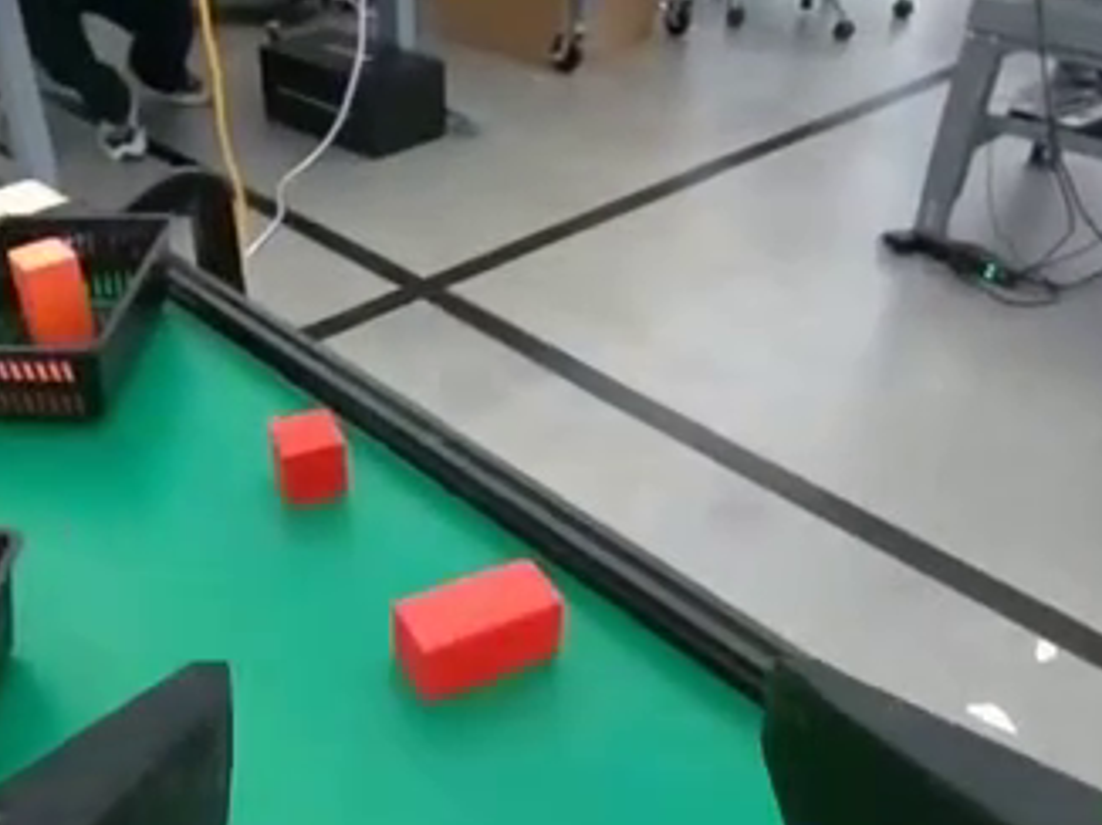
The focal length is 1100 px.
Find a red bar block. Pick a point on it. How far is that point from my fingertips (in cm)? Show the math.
Where the fingertips would meet: at (501, 701), depth ≈ 10.9 cm
Red bar block: at (309, 448), depth ≈ 50.5 cm
Forward = object depth - fingertip depth = 50.5 - 10.9 = 39.6 cm
Right of the fingertips ≈ -5.0 cm
Down from the fingertips ≈ -5.0 cm
Total distance = √(forward² + right² + down²) = √(39.6² + (-5.0)² + (-5.0)²) = 40.2 cm
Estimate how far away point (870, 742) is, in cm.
8.6
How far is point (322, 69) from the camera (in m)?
3.13
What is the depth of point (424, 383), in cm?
214.2
